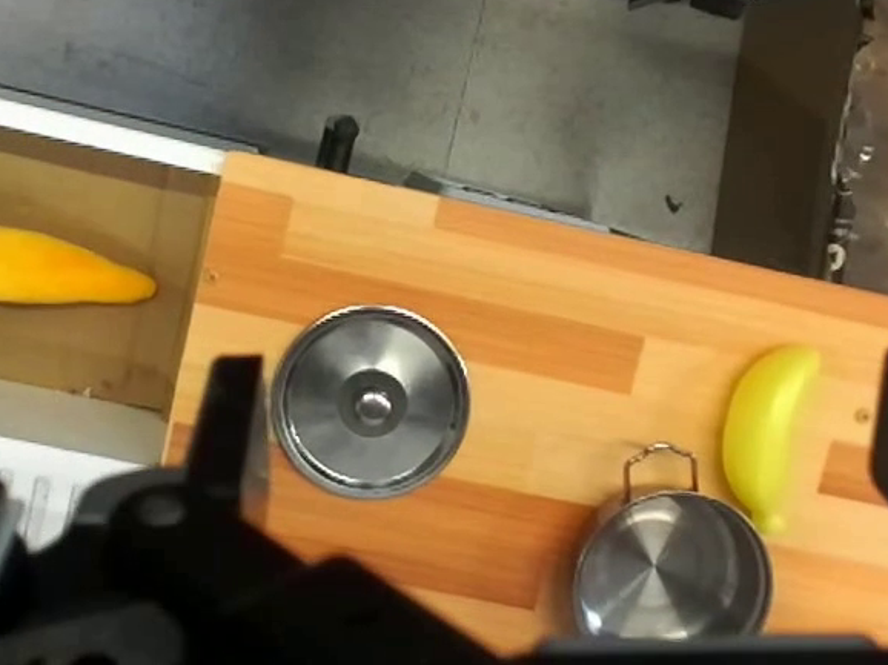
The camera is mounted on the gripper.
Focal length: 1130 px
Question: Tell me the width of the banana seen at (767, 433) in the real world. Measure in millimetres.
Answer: 37 mm

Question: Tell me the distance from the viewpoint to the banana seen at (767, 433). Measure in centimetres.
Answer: 58 cm

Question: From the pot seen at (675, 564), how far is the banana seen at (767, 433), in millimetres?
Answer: 89 mm

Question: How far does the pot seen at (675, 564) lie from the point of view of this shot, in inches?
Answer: 24 in

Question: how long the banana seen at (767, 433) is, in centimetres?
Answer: 9 cm

